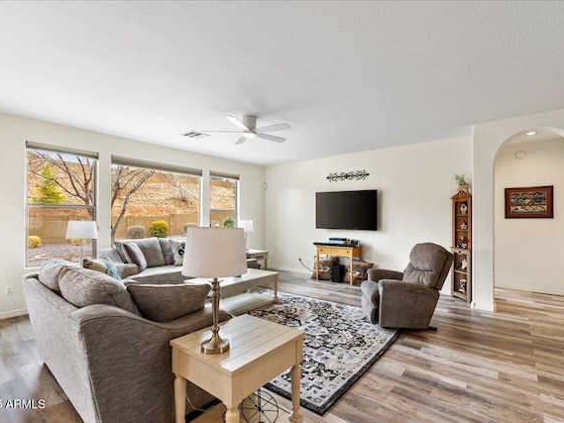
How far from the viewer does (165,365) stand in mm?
1606

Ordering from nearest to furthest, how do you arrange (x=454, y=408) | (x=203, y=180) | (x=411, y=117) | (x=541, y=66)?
(x=454, y=408) → (x=541, y=66) → (x=411, y=117) → (x=203, y=180)

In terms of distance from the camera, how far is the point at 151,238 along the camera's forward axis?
4998 millimetres

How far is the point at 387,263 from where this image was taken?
523 centimetres

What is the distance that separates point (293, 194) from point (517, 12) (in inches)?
204

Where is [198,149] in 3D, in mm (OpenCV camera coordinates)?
(-1598, -1207, 5444)

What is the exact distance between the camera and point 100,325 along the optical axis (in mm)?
1363

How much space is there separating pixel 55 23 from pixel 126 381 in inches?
92.5

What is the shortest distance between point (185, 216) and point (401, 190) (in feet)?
13.9

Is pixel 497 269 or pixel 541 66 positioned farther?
pixel 497 269

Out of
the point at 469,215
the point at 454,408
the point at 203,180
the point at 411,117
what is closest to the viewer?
the point at 454,408

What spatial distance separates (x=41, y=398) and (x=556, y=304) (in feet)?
19.7

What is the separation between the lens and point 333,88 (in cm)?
286

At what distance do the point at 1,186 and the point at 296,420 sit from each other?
4.46 m

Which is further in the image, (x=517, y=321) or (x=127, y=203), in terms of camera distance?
(x=127, y=203)

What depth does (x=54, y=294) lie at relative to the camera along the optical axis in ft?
6.01

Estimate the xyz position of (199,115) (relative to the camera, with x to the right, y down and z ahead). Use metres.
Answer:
(-1.05, -1.24, 3.63)

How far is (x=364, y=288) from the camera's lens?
342cm

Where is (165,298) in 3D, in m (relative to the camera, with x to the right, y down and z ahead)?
(-0.71, 0.53, 1.73)

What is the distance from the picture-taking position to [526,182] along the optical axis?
471cm

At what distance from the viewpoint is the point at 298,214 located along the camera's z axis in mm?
6588

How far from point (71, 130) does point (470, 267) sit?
6.21 metres

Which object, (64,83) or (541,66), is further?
(64,83)
